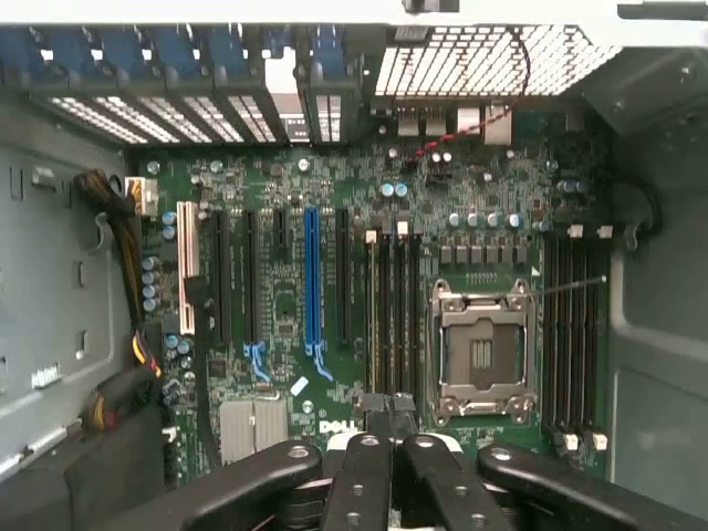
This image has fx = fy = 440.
Operator: What's the camera's distance to the empty processor socket at [481, 353]?
Robot: 30.2 cm
Operator: How far does point [185, 22] lie from the point of view of this shot?
Robot: 14.4 cm
Operator: Can you tell me whether point [673, 502] or point [605, 425] is closer to the camera?
Robot: point [673, 502]
Operator: How far does the camera sit from point [147, 352]?
Robot: 26.0 cm
Operator: Please report the distance between the lens and point [107, 474].
Robot: 21.2 cm
Operator: What distance is point [491, 179] from the camera at?
Robot: 29.2 cm
Operator: Looking at this photo, what's the depth of point [299, 239]?
Robot: 29.7 cm
